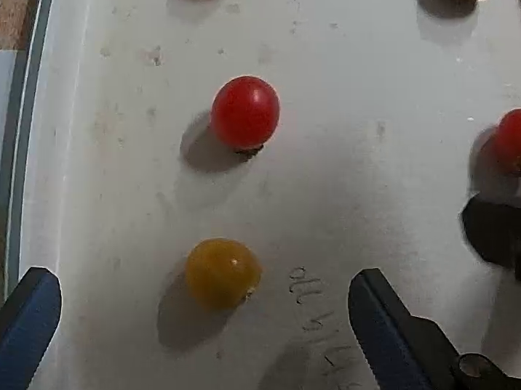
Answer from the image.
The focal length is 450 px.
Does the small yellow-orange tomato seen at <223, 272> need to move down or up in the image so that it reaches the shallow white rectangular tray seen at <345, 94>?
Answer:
up
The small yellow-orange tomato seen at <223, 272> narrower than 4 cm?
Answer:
yes
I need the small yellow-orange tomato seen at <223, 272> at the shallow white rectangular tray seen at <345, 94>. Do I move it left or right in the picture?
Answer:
right
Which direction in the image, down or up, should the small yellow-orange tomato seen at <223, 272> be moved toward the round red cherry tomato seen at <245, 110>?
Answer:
up
